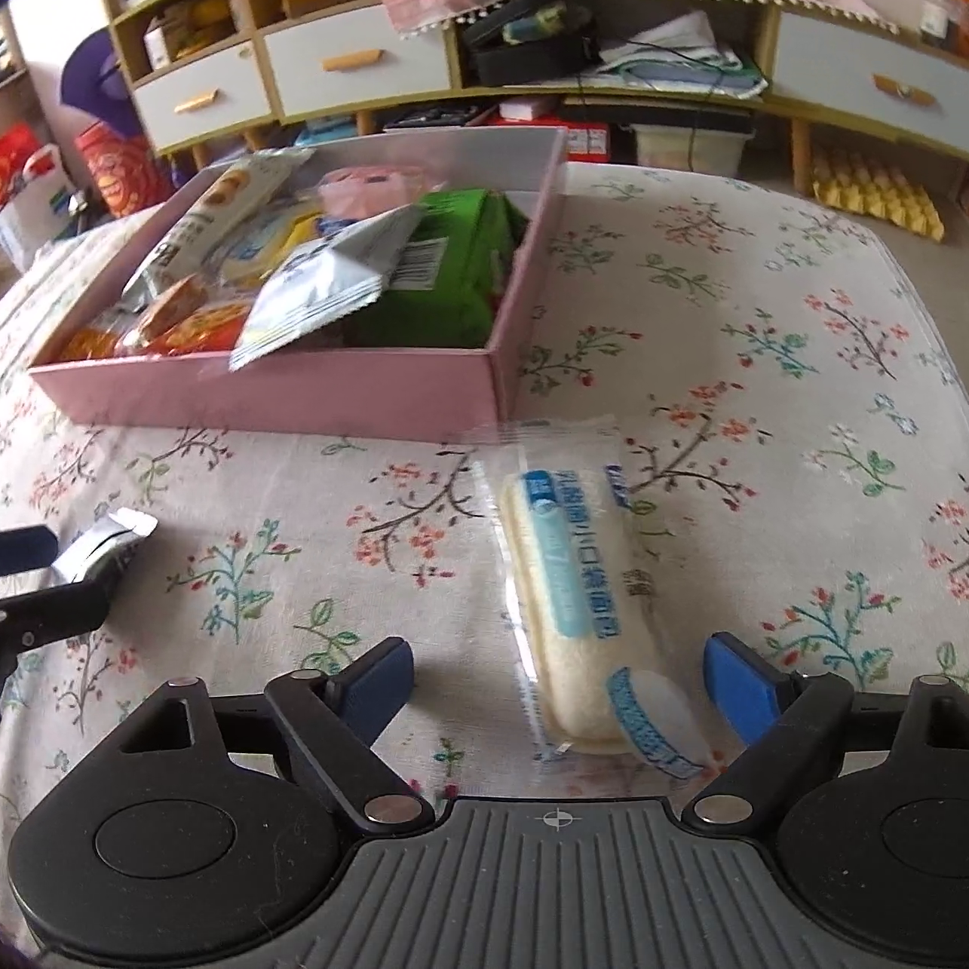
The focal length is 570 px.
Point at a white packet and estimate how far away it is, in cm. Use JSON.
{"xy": [598, 691], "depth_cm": 13.3}
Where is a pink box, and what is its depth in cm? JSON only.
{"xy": [418, 395], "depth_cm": 17.8}
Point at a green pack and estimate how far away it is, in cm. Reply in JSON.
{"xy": [452, 276], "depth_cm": 18.4}
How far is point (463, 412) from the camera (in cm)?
18.3
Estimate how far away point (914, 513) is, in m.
0.174
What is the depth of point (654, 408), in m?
0.202
